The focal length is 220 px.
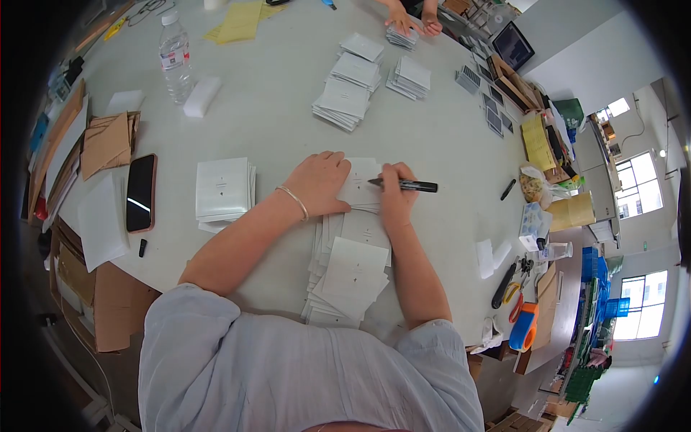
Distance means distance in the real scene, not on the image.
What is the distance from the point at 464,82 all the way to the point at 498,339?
811mm

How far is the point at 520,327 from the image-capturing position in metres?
0.48

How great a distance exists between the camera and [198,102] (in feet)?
1.05

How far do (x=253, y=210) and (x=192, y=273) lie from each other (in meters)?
0.13

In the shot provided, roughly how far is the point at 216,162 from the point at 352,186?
9.41 inches

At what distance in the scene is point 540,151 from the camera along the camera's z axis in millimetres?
610

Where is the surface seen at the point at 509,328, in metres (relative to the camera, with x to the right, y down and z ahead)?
(0.468, 0.343, 0.500)

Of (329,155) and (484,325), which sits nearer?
(329,155)

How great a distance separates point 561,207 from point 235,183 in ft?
3.12

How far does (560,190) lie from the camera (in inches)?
21.20

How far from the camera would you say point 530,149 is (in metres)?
0.66

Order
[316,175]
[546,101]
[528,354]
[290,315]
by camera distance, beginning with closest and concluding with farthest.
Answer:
[316,175]
[290,315]
[528,354]
[546,101]

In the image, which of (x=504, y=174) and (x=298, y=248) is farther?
(x=504, y=174)

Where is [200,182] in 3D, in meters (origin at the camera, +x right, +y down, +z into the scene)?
(-0.248, -0.055, 0.283)

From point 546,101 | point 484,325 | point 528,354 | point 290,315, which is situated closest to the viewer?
point 290,315

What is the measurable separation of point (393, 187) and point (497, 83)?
879 mm

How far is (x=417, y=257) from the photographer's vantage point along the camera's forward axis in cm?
35.9

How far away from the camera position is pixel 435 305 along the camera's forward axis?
0.35m

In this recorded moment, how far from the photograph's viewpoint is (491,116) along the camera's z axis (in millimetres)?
639

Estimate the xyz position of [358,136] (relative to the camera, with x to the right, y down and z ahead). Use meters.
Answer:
(0.002, -0.166, 0.437)

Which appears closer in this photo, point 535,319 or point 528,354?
point 535,319

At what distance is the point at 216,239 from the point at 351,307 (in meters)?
0.23

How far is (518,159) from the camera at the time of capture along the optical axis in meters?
0.65
